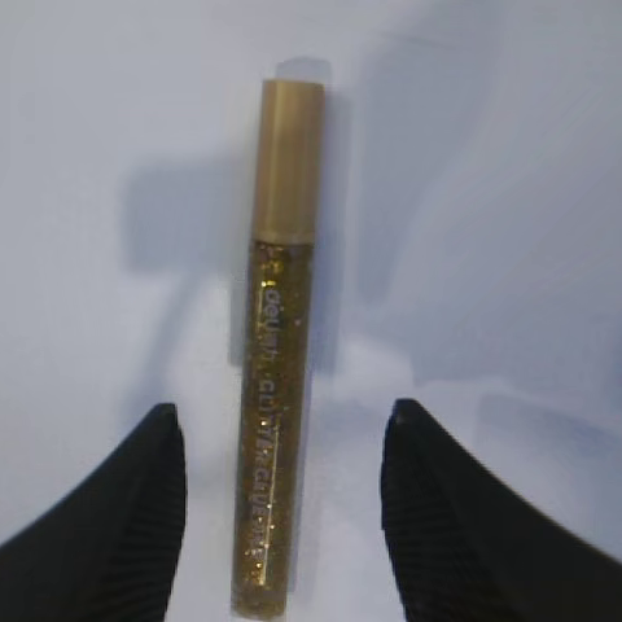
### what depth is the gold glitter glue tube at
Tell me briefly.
Roughly 0.137 m.

